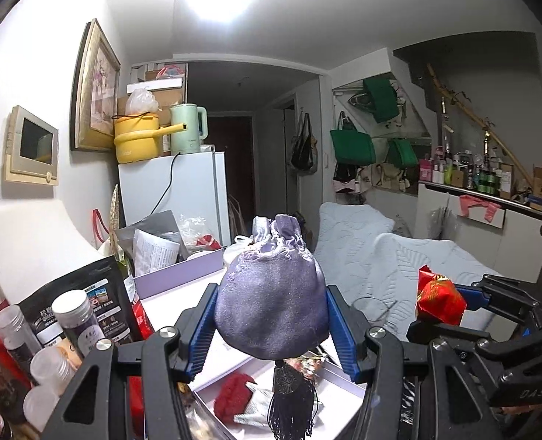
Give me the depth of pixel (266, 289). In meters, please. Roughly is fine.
0.09 m

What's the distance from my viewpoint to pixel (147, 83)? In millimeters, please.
905 mm

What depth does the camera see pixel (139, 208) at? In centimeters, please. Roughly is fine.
91 cm

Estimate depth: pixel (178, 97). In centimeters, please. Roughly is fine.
101 cm

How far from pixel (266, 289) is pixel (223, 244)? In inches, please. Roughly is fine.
42 in

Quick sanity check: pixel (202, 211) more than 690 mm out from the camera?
yes

